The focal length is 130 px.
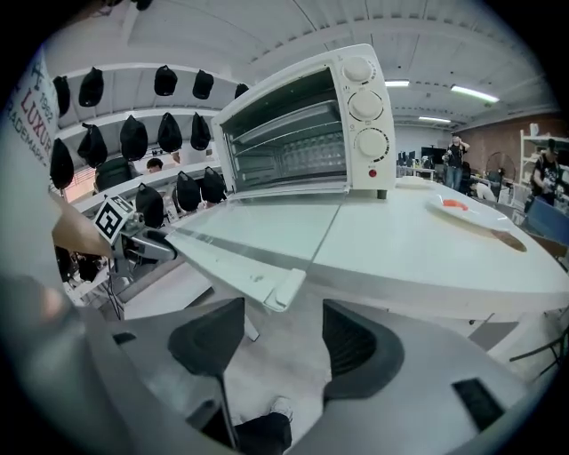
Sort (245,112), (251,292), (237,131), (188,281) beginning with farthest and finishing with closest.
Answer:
(188,281) → (237,131) → (245,112) → (251,292)

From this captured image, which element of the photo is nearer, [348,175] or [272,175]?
[348,175]

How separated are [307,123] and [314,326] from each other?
37.32 inches

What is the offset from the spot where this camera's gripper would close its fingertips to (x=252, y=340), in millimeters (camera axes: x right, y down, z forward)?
(-175, 600, 557)

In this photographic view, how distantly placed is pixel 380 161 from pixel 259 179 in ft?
1.261

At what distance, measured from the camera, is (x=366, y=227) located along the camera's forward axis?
12.1 centimetres

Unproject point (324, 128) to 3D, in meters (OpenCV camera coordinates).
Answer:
(0.114, -0.284, 0.305)

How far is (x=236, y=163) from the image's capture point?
37.3 centimetres

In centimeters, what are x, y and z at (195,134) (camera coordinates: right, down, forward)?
(-59.9, -66.2, 69.4)

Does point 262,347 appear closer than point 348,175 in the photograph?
No

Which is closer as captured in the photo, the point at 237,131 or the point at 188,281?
the point at 237,131

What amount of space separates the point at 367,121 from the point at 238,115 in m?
0.306

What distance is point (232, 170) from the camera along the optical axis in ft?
1.204

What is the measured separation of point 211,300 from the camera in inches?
38.38

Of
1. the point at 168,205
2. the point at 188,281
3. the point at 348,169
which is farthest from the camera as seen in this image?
the point at 188,281

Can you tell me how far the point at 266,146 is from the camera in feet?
1.416

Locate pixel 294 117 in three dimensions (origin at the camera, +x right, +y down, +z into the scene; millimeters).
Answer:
(24, -243, 234)

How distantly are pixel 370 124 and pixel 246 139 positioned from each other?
12.13 inches

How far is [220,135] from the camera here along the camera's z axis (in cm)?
31.8

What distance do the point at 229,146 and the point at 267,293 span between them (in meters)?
0.418

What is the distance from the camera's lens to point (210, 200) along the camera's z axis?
3.074ft

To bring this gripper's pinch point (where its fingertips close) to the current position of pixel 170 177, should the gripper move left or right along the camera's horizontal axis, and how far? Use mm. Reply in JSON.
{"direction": "left", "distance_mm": 700}

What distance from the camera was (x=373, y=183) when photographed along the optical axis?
0.183 m

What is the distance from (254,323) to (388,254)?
3.026 feet

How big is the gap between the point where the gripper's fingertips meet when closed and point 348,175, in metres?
0.212

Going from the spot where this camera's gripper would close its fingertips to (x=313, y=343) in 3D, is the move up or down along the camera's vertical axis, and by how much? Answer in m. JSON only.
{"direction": "down", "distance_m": 0.575}

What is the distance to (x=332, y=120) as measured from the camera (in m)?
0.243
